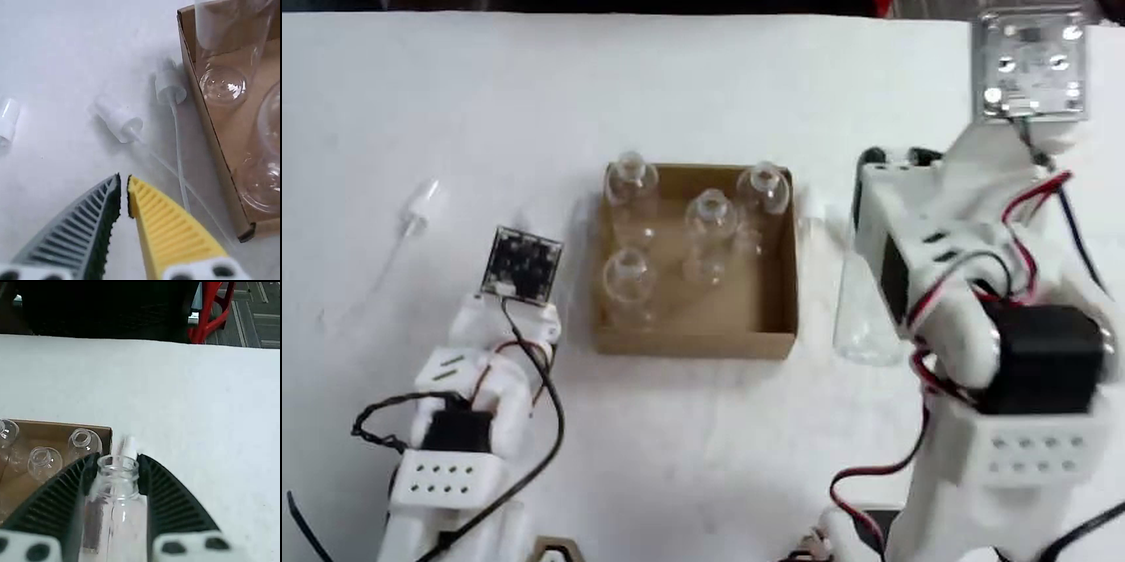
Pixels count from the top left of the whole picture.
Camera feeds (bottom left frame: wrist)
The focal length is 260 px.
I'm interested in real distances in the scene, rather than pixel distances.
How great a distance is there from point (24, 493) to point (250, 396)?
0.394m

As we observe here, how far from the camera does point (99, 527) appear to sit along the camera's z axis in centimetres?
34.2

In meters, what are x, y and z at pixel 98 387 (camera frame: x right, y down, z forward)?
(-0.074, -0.060, 0.461)

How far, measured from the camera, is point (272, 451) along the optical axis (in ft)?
1.354

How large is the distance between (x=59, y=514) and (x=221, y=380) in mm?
437

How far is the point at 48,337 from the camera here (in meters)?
0.521

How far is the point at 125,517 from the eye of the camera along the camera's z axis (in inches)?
13.86

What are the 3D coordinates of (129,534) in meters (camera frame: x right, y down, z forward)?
(-0.014, 0.147, 0.343)

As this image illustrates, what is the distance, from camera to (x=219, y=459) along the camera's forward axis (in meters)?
0.400

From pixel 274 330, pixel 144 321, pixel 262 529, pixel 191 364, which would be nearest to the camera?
pixel 262 529

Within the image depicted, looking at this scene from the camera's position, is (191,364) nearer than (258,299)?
Yes

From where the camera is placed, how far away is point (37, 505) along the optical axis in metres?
0.091

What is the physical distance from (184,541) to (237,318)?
1905 millimetres

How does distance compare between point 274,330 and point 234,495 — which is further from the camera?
point 274,330

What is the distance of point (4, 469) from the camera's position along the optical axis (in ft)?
1.231

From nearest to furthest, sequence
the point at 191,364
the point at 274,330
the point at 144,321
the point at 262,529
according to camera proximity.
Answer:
the point at 262,529, the point at 191,364, the point at 144,321, the point at 274,330

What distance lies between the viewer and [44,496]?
96 millimetres

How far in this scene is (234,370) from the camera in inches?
19.26

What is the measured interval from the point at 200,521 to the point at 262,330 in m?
1.866

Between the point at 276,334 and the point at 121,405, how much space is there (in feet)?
5.246

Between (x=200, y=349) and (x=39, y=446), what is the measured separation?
34.3 centimetres

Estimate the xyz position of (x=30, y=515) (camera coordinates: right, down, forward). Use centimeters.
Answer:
(-3.6, 3.1, 8.6)

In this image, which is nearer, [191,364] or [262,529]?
[262,529]
